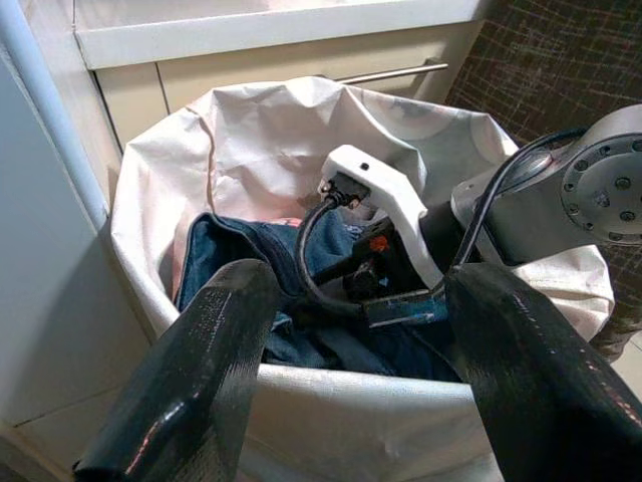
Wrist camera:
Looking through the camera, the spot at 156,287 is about 0.226 metres away.
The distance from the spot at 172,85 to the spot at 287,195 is 0.177 metres.
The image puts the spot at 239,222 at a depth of 0.332 metres.
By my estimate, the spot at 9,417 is 0.332 metres from the camera.
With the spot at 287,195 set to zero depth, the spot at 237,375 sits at -0.431 metres.
